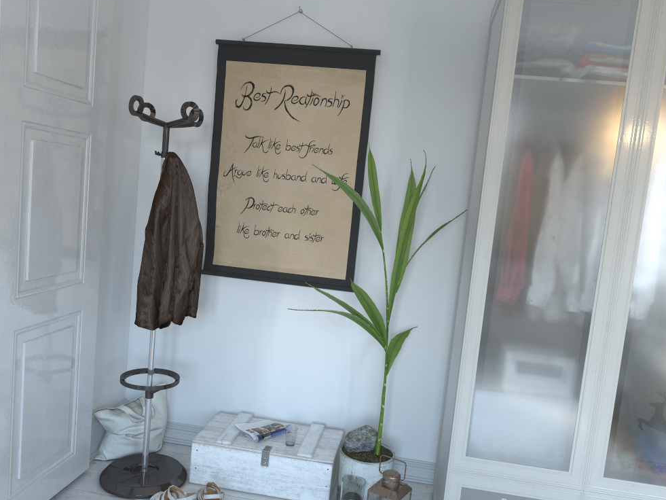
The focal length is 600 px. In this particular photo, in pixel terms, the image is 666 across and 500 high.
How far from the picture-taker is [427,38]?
9.14 ft

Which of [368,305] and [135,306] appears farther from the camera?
[135,306]

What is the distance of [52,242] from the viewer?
2249 mm

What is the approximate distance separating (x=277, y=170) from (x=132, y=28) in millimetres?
939

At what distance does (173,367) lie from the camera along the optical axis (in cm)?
310

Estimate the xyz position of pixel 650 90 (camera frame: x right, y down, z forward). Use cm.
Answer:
(104, -52, 198)

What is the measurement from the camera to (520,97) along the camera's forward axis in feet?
16.1

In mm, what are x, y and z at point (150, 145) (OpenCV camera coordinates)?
(-913, -524, 3025)

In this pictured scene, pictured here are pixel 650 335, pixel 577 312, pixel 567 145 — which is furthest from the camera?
pixel 567 145

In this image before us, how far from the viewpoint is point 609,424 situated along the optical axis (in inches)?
81.9

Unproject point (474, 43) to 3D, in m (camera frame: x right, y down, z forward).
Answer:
(0.64, -0.94, 2.76)

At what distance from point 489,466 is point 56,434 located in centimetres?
169

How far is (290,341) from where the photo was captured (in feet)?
9.84

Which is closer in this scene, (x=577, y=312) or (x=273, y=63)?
(x=273, y=63)

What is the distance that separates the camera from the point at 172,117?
300 cm

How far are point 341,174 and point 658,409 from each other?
2727 mm

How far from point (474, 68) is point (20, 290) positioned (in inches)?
82.6

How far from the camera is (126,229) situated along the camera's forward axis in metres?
2.98

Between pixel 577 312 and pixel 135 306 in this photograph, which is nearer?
pixel 135 306

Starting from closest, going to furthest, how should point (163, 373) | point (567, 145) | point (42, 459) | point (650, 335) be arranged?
point (42, 459) → point (163, 373) → point (650, 335) → point (567, 145)

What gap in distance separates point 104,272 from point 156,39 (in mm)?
1167

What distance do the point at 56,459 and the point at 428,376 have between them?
167cm

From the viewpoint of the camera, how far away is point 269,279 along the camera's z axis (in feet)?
9.68
